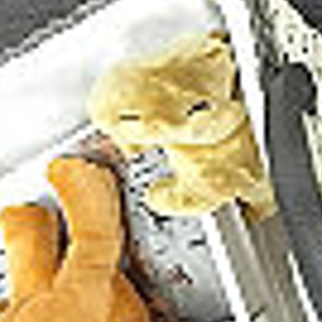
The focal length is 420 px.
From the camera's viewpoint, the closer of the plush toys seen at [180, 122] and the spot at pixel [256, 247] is the plush toys seen at [180, 122].
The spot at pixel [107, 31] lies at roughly 26 cm from the camera.
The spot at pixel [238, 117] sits 21 cm from the camera.
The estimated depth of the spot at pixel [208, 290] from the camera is 28 cm.
